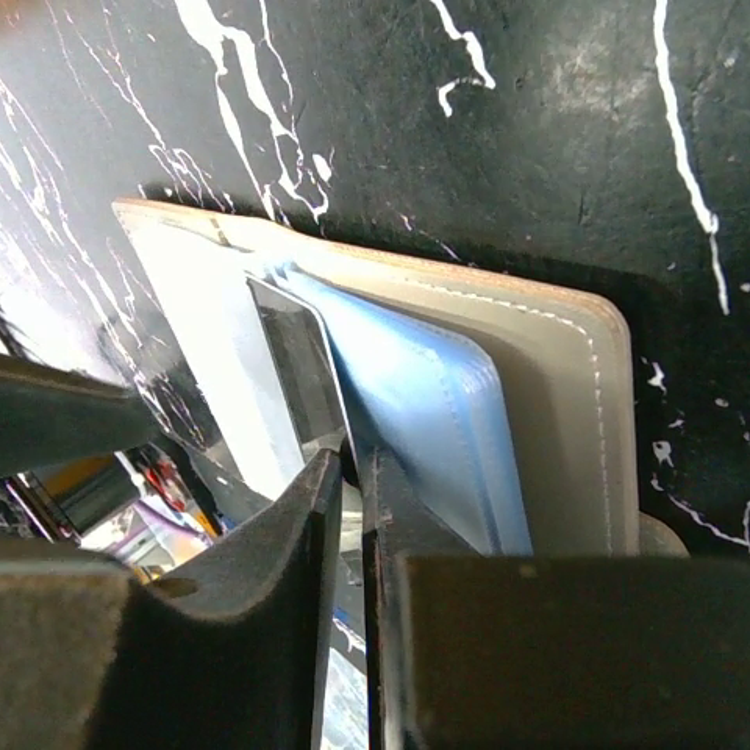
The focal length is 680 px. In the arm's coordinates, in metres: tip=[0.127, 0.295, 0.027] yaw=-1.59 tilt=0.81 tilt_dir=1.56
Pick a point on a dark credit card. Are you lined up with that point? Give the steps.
Dark credit card: pixel (289, 352)
Going straight down, the gripper lands at: (352, 459)
Offset right in the image ≈ -0.025 m
Offset up in the image ≈ 0.012 m
Image right, in the arm's axes = (cos(yaw), sin(yaw)) = (cos(-1.59), sin(-1.59)) = (-0.019, -1.000)
Image up, in the arm's axes = (-sin(yaw), cos(yaw)) = (1.000, -0.019)
Move = offset right × image right + offset up × image up = -0.025 × (-0.019, -1.000) + 0.012 × (1.000, -0.019) = (0.012, 0.025) m
Target = tip + move = (0.127, 0.295) + (0.012, 0.025) = (0.139, 0.320) m
Length of the move = √(0.012² + 0.025²) = 0.028 m
Lined up (within 0.02 m)? 0.028 ≥ 0.02, so no
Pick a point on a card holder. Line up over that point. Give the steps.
Card holder: pixel (574, 360)
Going straight down, the gripper lands at: (352, 459)
Offset right in the image ≈ 0.037 m
Offset up in the image ≈ 0.056 m
Image right, in the arm's axes = (cos(yaw), sin(yaw)) = (cos(-1.59), sin(-1.59)) = (-0.019, -1.000)
Image up, in the arm's axes = (-sin(yaw), cos(yaw)) = (1.000, -0.019)
Move = offset right × image right + offset up × image up = 0.037 × (-0.019, -1.000) + 0.056 × (1.000, -0.019) = (0.055, -0.038) m
Target = tip + move = (0.127, 0.295) + (0.055, -0.038) = (0.182, 0.257) m
Length of the move = √(0.055² + (-0.038)²) = 0.067 m
Lined up before the move (within 0.02 m)? 0.067 ≥ 0.02, so no
